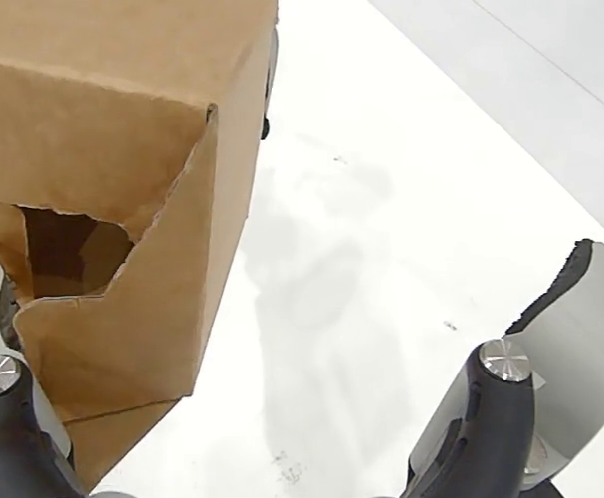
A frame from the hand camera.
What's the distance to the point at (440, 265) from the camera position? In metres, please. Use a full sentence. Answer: The distance between the lens and the point at (440, 265) is 0.409m.
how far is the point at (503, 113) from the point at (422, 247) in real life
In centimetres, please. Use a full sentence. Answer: The vector from the point at (422, 247) to the point at (503, 113) has a length of 93.6cm.
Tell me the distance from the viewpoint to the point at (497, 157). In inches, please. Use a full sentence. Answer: The distance between the lens and the point at (497, 157) is 17.0in.
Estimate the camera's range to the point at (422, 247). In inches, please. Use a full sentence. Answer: The distance between the lens and the point at (422, 247) is 16.4in.
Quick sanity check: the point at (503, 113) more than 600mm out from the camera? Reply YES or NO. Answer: YES
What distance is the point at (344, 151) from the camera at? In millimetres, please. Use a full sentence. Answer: The distance from the camera to the point at (344, 151) is 454mm.
